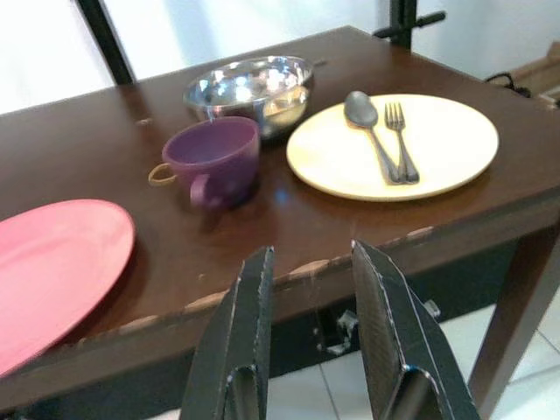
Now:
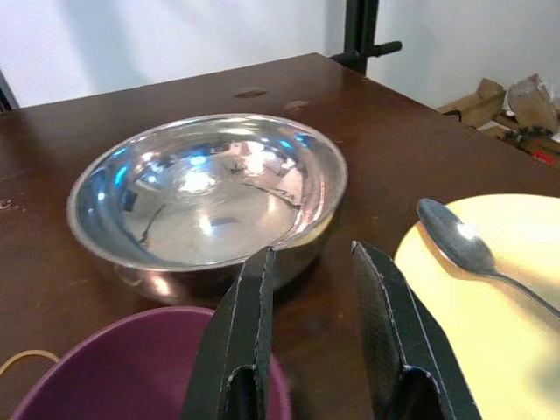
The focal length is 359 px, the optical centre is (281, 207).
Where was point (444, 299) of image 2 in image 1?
[358, 138]
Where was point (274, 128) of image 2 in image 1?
[281, 61]
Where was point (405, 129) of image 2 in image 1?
[389, 68]
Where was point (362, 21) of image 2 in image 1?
out of view
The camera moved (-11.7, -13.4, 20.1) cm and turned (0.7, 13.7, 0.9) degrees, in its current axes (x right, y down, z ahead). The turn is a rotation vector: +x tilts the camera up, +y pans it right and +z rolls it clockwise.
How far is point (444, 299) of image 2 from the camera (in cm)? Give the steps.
In image 1: (358, 138)
Lens distortion: small
With the camera's turn undone = (358, 138) rotated by (-0.7, -13.7, -0.9) degrees = (270, 143)
Shift in x = 270 − 444 = -174 px
Pixels from centre = 270 − 281 = -11 px
Depth = (focal length × move right − pixels from centre × move ahead) / shift = (359 × (-11.7) − (-11) × 20.1) / (-174) = (-4200.3 − (-221.1)) / (-174) = -3979.2 / (-174) = 22.9 cm
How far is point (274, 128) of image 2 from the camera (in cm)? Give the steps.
In image 1: (281, 61)
Lens distortion: small
With the camera's turn undone = (281, 61) rotated by (-0.7, -13.7, -0.9) degrees = (191, 63)
Shift in x = 191 − 274 = -83 px
Pixels from centre = 191 − 281 = -90 px
Depth = (focal length × move right − pixels from centre × move ahead) / shift = (359 × (-11.7) − (-90) × 20.1) / (-83) = (-4200.3 − (-1809)) / (-83) = -2391.3 / (-83) = 28.8 cm
